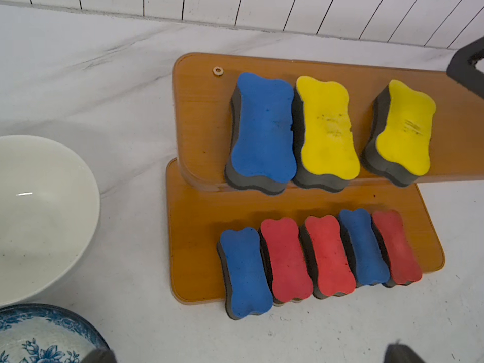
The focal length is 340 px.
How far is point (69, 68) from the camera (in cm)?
37.3
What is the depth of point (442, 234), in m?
0.399
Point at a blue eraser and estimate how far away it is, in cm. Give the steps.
Pixel: (248, 299)
Endpoints: (223, 276), (264, 270)
Span in pixels = sqrt((264 - 223)**2 + (276 - 270)**2) = 41 px
Real span ~ 3.5 cm
Distance = focal length * real span / span in pixels = 340 * 3.5 / 41 = 29.0 cm
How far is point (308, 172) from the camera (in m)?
0.192
